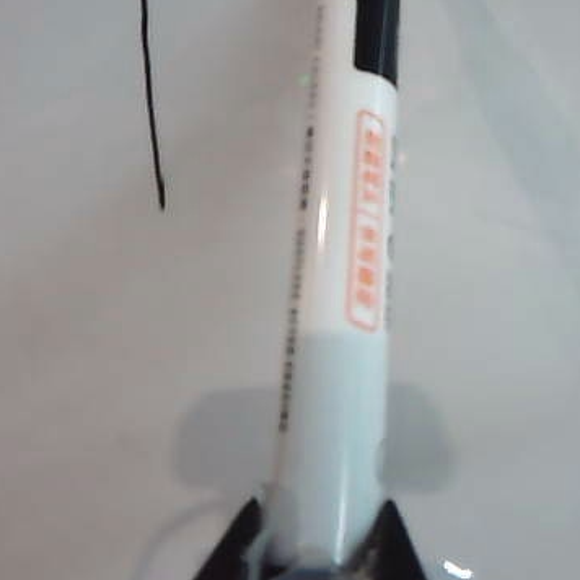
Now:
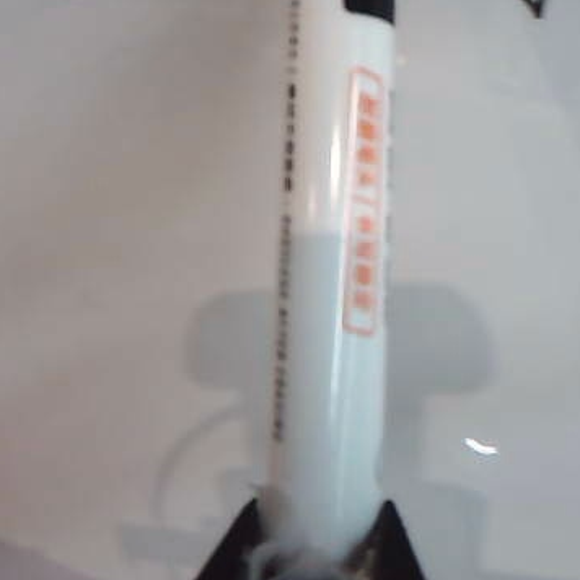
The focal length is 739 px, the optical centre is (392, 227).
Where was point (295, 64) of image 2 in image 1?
moved
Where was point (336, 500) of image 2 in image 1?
moved
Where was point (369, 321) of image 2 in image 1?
moved
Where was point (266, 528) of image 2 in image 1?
on the gripper
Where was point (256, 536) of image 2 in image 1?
on the gripper
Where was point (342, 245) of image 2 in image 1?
moved
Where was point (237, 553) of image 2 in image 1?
on the gripper
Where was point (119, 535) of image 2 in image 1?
out of view
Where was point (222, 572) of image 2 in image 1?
on the gripper
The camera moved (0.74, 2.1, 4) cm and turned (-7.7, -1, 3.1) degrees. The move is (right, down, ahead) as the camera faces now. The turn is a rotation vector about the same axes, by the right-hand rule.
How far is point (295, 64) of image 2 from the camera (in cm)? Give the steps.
Match in image 1: it moved, so can't triangulate
Depth by eye ≈ 9.4 cm
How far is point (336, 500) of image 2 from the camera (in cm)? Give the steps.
Match in image 1: it moved, so can't triangulate
Depth by eye ≈ 9.0 cm
